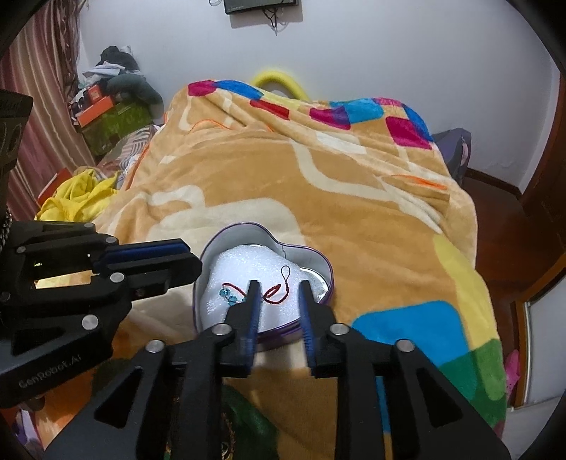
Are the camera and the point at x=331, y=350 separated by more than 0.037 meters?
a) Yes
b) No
a)
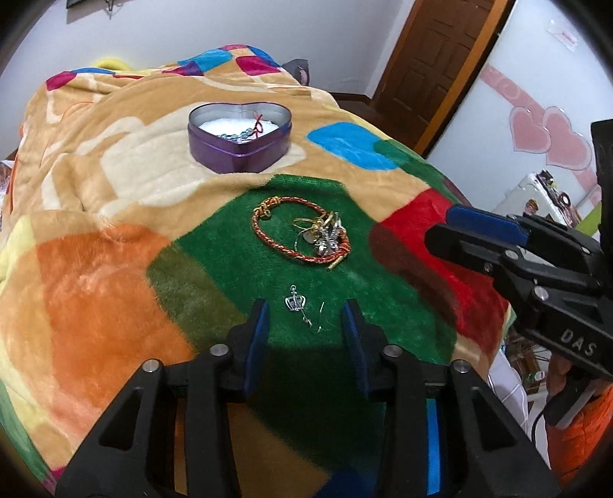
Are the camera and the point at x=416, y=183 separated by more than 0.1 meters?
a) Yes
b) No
a)
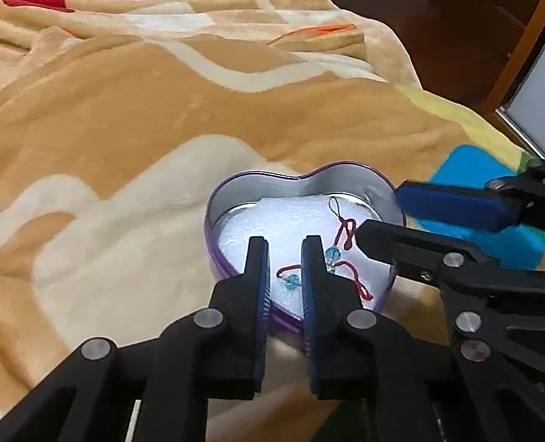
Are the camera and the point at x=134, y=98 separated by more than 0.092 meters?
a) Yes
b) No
a)
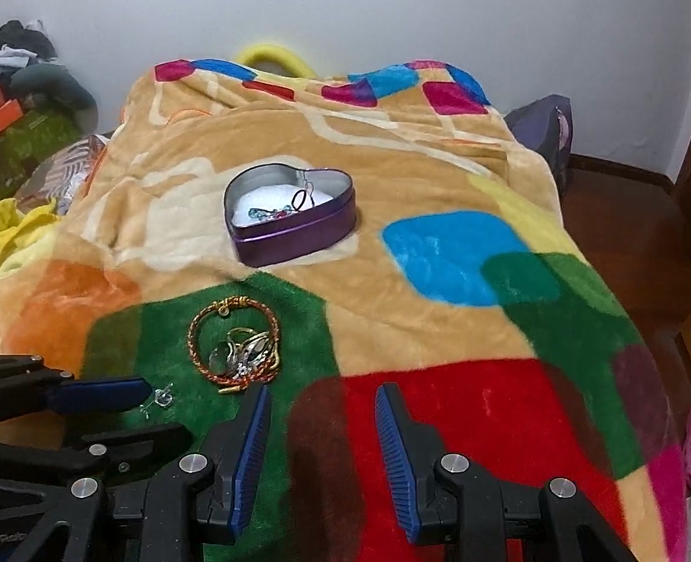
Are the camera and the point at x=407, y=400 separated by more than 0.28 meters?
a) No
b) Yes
a)
